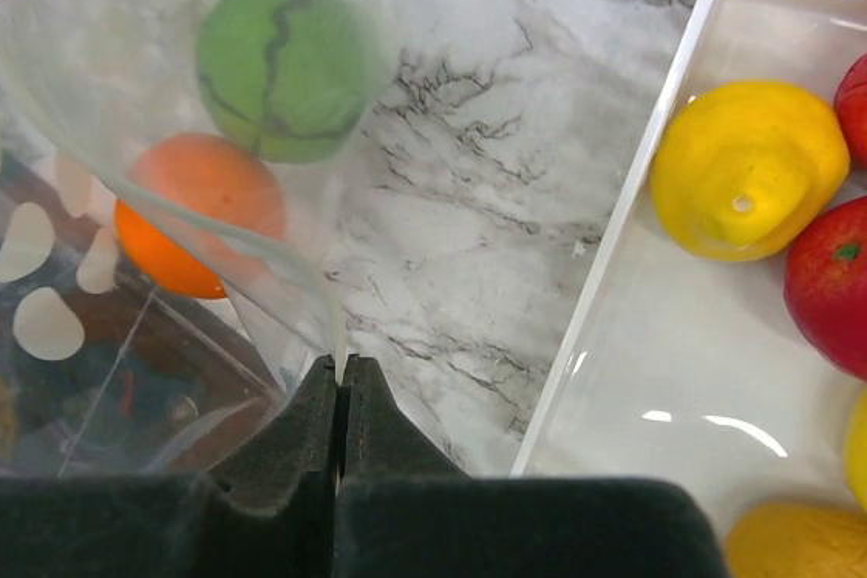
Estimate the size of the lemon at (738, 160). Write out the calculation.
Real size ≈ 6.7 cm
Edge pixels: (684, 108), (806, 225)
Size in pixels = √((806 - 684)² + (225 - 108)²) = 169 px
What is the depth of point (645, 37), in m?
0.293
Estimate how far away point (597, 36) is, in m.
0.301
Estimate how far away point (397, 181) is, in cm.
35.7
